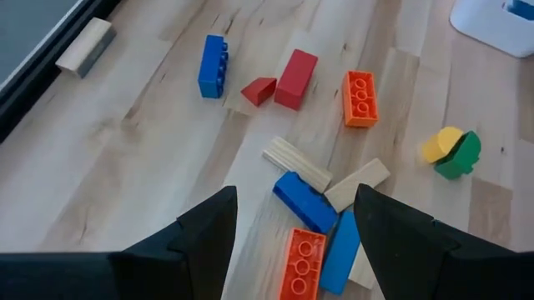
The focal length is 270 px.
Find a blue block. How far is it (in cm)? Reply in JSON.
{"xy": [310, 205], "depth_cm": 25.2}
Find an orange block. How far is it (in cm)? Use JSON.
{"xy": [306, 241], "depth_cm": 25.7}
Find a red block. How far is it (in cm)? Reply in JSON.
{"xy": [295, 77], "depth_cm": 30.4}
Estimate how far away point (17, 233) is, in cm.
25.0
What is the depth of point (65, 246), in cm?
25.0
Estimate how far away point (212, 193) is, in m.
0.279
